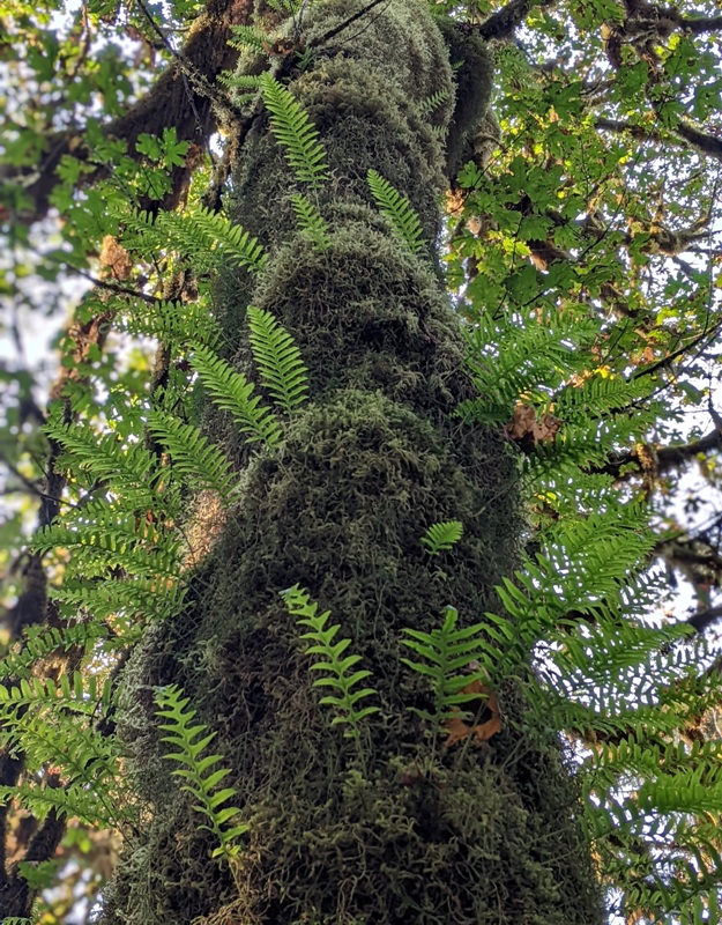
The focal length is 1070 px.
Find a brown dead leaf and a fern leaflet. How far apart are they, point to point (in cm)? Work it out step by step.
Brown dead leaf: pixel (476, 729), depth ≈ 124.7 cm
Fern leaflet: pixel (199, 770), depth ≈ 120.3 cm
Difference across the image ≈ 31.8 cm
Depth difference = 124.7 − 120.3 = 4.4 cm
Total distance = √(difference across the image² + depth difference²) = √(31.8² + 4.4²) = 32.1 cm
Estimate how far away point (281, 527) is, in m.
1.441
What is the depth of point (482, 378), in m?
1.653
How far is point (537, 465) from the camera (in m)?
1.635
